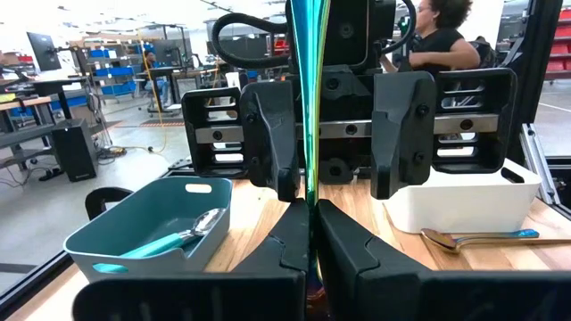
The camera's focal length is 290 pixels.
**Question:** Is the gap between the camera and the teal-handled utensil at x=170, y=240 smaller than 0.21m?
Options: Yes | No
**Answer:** No

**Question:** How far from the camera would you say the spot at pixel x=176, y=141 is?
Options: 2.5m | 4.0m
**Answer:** 4.0m

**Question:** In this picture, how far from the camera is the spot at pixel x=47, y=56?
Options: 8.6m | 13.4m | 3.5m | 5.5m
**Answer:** 3.5m

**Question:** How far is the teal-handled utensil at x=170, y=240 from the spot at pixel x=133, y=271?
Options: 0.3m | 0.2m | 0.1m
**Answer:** 0.1m

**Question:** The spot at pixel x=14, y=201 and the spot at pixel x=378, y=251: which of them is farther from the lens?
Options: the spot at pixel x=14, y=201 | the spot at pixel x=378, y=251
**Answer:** the spot at pixel x=14, y=201

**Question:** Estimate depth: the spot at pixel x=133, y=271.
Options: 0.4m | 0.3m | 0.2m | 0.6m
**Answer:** 0.3m

